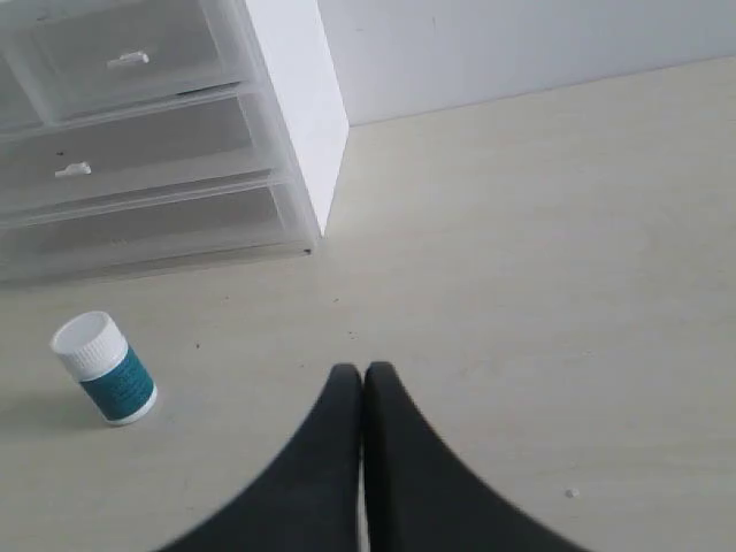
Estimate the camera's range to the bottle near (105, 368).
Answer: 35 cm
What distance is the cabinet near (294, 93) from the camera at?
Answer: 48 cm
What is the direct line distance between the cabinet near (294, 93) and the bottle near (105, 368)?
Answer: 26 cm
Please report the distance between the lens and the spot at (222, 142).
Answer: 45 cm
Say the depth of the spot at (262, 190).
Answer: 47 cm
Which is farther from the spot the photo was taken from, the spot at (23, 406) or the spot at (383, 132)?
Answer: the spot at (383, 132)
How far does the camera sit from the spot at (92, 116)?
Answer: 44 cm
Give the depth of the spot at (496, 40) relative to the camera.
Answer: 60 cm
